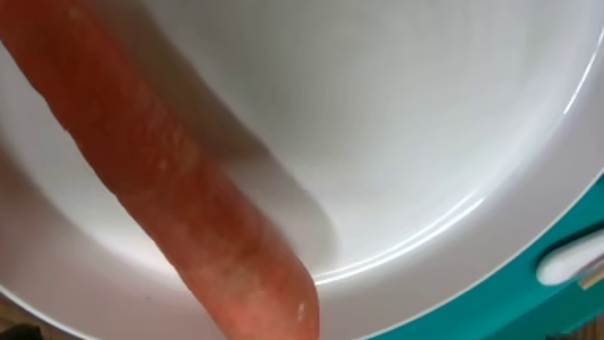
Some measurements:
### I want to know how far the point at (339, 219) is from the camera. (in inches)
6.5 inches.

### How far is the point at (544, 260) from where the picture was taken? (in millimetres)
227 millimetres.

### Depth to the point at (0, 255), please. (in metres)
0.111 metres.

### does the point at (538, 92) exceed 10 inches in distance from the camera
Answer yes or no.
No.

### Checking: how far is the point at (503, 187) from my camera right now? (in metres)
0.176 metres.

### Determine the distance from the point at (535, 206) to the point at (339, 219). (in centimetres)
6.7 centimetres.

